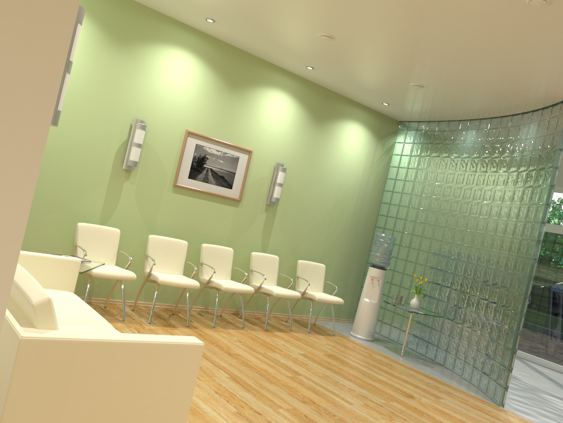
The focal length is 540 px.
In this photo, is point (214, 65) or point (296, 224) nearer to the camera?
point (214, 65)

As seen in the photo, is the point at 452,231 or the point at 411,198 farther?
the point at 411,198

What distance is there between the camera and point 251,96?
701 centimetres

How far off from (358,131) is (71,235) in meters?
4.44

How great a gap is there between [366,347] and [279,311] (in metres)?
1.37

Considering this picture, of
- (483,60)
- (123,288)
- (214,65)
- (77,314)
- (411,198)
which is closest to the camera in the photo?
(77,314)

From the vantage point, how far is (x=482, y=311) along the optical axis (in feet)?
21.6

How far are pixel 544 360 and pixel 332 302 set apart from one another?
4.19 meters

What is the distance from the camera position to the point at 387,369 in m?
6.21

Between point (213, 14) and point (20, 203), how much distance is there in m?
4.56

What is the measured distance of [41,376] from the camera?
2254mm

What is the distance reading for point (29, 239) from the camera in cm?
563

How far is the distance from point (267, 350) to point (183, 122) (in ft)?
9.28

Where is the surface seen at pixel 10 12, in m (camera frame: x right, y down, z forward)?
(-0.81, -0.59, 1.63)

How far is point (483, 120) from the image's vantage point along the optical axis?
24.2ft

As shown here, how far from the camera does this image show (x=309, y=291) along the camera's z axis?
7.64 metres

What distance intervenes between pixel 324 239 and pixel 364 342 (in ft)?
5.34

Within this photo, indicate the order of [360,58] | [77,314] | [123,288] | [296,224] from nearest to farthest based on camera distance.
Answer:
[77,314] < [123,288] < [360,58] < [296,224]

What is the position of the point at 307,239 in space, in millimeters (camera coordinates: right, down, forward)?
(376, 411, 7929)

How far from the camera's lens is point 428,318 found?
752 cm

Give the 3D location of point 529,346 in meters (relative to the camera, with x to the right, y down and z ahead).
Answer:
(4.21, 2.29, 9.15)

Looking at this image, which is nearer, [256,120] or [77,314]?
[77,314]

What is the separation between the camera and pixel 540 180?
5986 mm
